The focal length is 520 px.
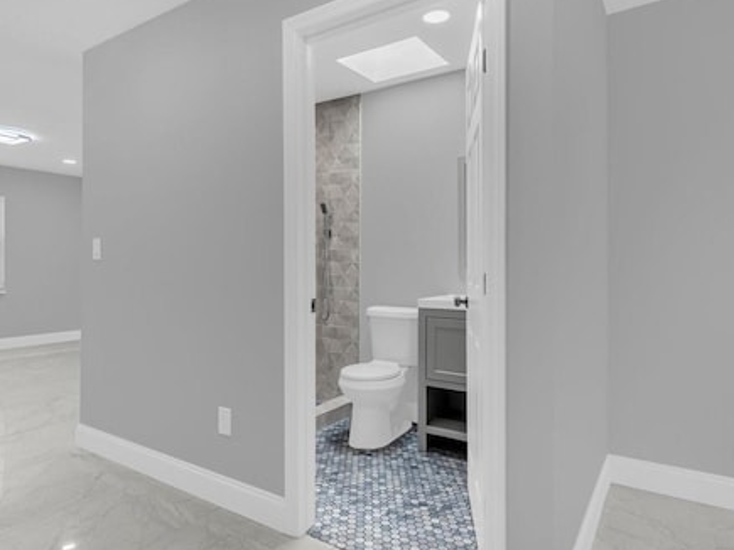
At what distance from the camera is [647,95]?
9.00 ft

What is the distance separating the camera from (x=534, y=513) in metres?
1.65

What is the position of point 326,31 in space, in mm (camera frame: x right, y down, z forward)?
(-169, -983, 2109)

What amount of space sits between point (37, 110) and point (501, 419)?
4.59 metres

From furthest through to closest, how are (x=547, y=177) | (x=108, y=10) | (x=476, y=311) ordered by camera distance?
(x=108, y=10) → (x=476, y=311) → (x=547, y=177)

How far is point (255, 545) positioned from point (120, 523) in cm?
64

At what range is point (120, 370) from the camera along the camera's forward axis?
113 inches

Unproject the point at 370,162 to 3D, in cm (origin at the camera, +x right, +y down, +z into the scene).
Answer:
(1, -84, 393)

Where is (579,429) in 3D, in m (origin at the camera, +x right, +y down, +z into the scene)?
(0.78, 0.57, 2.01)

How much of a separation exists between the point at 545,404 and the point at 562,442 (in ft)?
0.59

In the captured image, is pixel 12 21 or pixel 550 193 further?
pixel 12 21

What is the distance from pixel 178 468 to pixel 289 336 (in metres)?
1.04

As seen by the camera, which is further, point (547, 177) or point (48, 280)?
point (48, 280)

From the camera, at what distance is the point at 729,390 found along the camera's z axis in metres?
2.62

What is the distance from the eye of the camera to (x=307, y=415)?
2219mm

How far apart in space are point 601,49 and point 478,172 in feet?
3.43

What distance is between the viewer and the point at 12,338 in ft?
22.2

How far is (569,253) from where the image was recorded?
1792mm

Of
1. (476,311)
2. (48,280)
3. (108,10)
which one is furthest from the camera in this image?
(48,280)

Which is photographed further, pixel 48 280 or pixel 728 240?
pixel 48 280

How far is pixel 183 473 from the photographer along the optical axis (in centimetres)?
255

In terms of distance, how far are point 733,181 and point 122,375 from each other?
326 cm

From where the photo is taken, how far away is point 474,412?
2.19m
